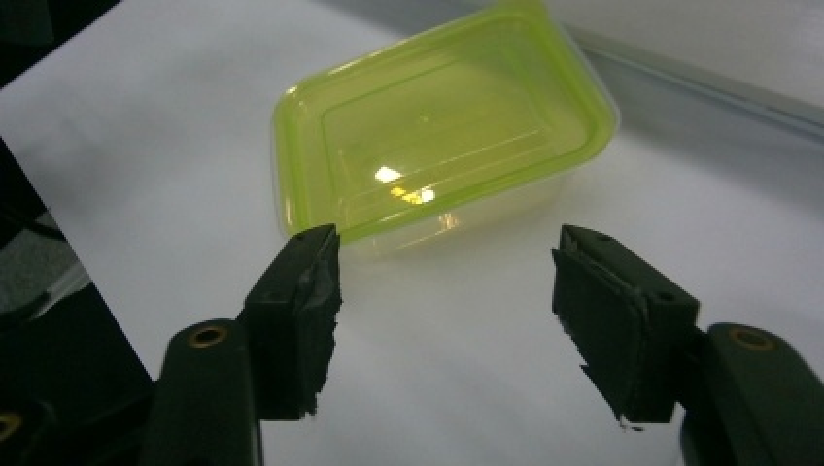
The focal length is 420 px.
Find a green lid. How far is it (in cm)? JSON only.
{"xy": [471, 111], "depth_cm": 22.8}
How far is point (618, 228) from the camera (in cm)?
20.8
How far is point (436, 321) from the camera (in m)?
0.209
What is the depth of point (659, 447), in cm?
16.5
